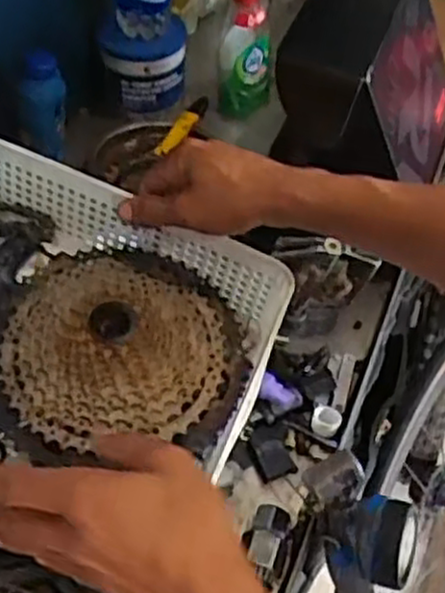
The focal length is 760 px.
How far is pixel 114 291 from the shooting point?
0.575 m

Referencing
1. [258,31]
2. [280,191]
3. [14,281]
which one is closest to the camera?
[280,191]

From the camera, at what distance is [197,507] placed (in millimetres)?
387

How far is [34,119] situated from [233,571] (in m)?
0.524

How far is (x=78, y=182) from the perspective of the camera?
0.614 m

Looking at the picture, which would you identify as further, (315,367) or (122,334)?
(315,367)

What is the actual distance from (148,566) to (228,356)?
0.222 metres

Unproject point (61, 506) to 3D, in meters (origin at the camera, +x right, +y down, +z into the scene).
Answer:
(-0.085, 0.111, 0.405)

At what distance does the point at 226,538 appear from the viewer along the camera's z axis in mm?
379

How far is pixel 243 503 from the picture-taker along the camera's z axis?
604 mm

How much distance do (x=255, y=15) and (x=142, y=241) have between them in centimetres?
37.1

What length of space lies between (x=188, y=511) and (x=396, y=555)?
23.4cm

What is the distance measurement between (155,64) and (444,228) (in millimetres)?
490

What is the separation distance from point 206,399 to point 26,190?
24.3 cm

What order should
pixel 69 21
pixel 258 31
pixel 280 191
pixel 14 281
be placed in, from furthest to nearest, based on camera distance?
pixel 258 31
pixel 69 21
pixel 14 281
pixel 280 191

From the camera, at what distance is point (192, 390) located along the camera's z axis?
554 mm

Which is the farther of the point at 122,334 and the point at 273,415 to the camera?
the point at 273,415

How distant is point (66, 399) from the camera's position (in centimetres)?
53.5

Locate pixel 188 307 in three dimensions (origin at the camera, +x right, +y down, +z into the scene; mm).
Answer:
(-26, 8, 593)

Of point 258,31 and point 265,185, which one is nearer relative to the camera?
point 265,185

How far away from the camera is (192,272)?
63.0 centimetres

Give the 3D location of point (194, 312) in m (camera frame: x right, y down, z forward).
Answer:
(-0.022, 0.013, 0.591)

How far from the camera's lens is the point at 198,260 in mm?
624
